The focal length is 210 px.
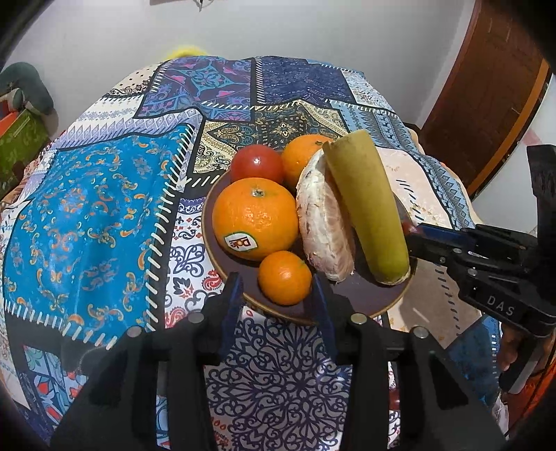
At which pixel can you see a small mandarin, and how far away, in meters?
[284, 278], 0.119 meters

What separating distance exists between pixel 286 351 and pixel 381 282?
8.5cm

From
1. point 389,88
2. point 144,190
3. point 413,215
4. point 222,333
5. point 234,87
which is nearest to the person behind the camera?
point 222,333

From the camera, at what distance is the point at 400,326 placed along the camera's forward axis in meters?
0.142

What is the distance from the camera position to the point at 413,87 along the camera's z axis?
4.216ft

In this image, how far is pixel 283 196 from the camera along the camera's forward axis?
139 millimetres

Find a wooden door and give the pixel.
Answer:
(487, 104)

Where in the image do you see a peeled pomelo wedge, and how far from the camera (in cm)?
(325, 229), 12.8 cm

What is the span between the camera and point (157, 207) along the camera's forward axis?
0.528 feet

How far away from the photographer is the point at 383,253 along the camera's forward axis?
129 mm

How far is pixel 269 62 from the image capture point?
39.3cm

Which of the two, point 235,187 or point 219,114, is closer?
point 235,187

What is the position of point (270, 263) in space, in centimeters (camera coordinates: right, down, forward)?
(-0.5, 2.4, 12.4)

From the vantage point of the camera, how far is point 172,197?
17.4 cm

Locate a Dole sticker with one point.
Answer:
[241, 242]

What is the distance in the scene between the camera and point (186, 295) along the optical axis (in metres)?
0.130

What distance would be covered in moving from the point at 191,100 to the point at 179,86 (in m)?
0.050

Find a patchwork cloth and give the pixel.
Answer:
[94,215]

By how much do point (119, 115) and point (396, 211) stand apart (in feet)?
1.241

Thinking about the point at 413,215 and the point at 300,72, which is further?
the point at 300,72

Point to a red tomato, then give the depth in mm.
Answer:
(256, 164), 167 mm

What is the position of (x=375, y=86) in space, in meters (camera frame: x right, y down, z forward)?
(0.733, -1.036, 1.253)

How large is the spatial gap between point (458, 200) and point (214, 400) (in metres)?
0.395
